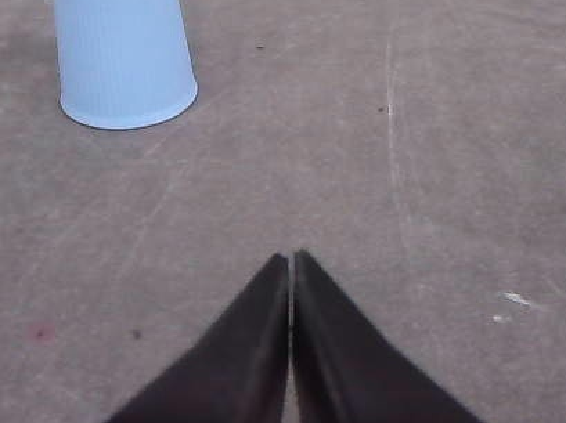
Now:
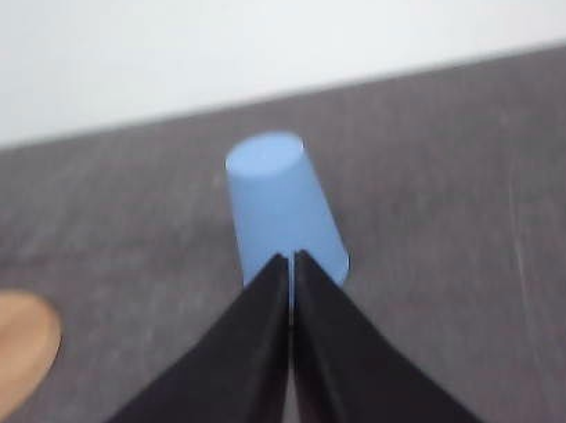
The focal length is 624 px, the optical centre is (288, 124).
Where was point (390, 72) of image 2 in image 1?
out of view
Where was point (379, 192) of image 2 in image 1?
[245, 31]
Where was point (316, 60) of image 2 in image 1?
out of view
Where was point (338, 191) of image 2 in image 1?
[197, 25]
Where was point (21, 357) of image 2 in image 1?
out of view
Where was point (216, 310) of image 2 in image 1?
[18, 123]
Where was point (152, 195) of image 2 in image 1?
out of view
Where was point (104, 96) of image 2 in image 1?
out of view
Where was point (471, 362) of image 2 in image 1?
[322, 197]
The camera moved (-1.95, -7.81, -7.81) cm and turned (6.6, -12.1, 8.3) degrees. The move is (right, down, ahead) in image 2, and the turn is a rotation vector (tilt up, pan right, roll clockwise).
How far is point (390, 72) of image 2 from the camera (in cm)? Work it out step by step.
Match in image 1: out of view, so can't triangulate
Depth by eye ≈ 77.8 cm
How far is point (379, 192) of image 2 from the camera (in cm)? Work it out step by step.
Match in image 1: (245, 31)
Lens distortion: small
Without the rotation = (245, 31) rotated by (-6.6, 12.1, -8.3) degrees = (369, 101)
Shift in y = 101 - 192 = -91 px
Pixels from centre = 101 - 124 = -23 px
Depth = (focal length · move down - pixels from centre · move ahead) / shift = (624 · (-7.81) - (-23) · (-7.81)) / (-91) = (-4873.44 - 179.63) / (-91) = -5053.07 / (-91) = 55.5 cm
